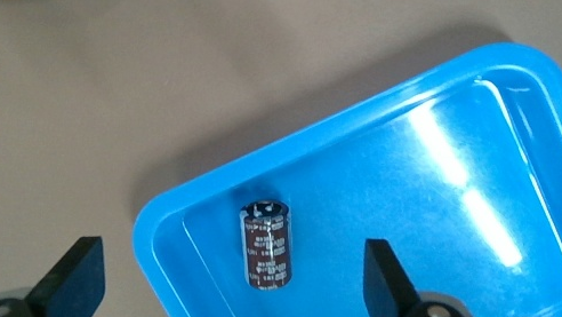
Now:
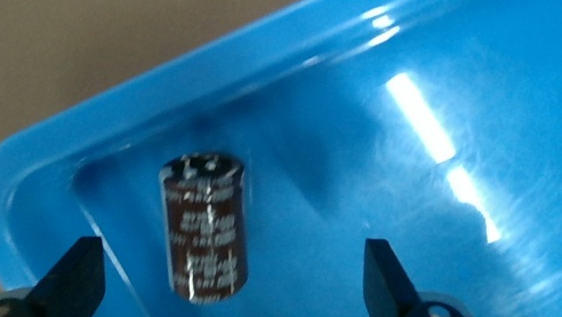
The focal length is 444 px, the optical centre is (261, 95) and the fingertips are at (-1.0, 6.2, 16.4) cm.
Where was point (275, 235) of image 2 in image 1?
[308, 249]
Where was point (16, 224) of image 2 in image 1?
[157, 247]
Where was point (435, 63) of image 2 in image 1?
[400, 145]
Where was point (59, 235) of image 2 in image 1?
[180, 253]
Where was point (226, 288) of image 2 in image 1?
[280, 281]
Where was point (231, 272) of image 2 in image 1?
[283, 272]
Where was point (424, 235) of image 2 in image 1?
[400, 247]
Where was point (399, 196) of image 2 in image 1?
[383, 224]
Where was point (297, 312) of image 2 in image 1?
[323, 299]
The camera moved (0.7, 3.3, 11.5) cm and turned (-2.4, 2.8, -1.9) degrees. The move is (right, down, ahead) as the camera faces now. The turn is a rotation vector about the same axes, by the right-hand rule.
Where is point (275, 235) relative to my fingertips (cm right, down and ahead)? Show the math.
In image 1: (308, 249)
Lens distortion: small
With the camera's turn undone = (308, 249) rotated by (2.4, -2.8, 1.9) degrees = (281, 229)
Disparity in x = 281 − 275 = 6 px, too small to triangulate
Depth ≈ 17.7 cm
Right of the camera = (x − centre x) × depth / focal length = (275 − 261) × 17.7 / 444 = 0.6 cm
Down from the camera = (y − centre y) × depth / focal length = (235 − 95) × 17.7 / 444 = 5.6 cm
From the fingertips = (right, down, depth) − fingertips = (0.6, 5.6, 17.7) − (-1.0, 6.2, 16.4) = (1.6, -0.6, 1.3) cm
Between the fingers? maybe
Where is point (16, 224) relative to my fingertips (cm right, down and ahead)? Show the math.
In image 1: (157, 247)
Lens distortion: small
With the camera's turn undone = (157, 247) rotated by (2.4, -2.8, 1.9) degrees = (131, 224)
Disparity in x = 131 − 16 = 115 px
Pixels from centre = 131 − 261 = -130 px
Depth = (focal length × move right − pixels from centre × move ahead) / disparity = (444 × 0.7 − (-130) × 11.5) / 115 = (310.8 − (-1495)) / 115 = 1805.8 / 115 = 15.7 cm
Right of the camera = (x − centre x) × depth / focal length = (16 − 261) × 15.7 / 444 = -8.7 cm
Down from the camera = (y − centre y) × depth / focal length = (224 − 95) × 15.7 / 444 = 4.6 cm
From the fingertips = (right, down, depth) − fingertips = (-8.7, 4.6, 15.7) − (-1.0, 6.2, 16.4) = (-7.7, -1.6, -0.7) cm
Between the fingers? no
